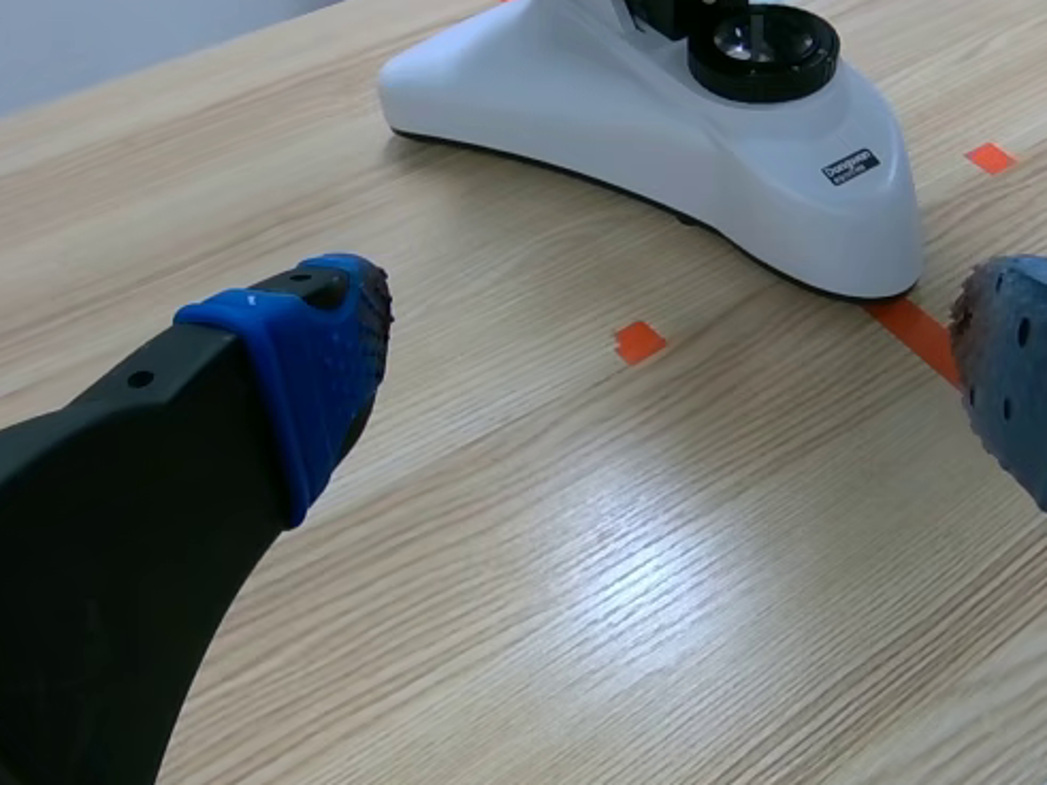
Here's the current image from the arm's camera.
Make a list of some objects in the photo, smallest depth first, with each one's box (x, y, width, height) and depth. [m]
1. orange tape piece: [866, 299, 94, 87], 0.354 m
2. orange tape piece: [616, 322, 51, 43], 0.361 m
3. orange tape piece: [966, 143, 51, 32], 0.427 m

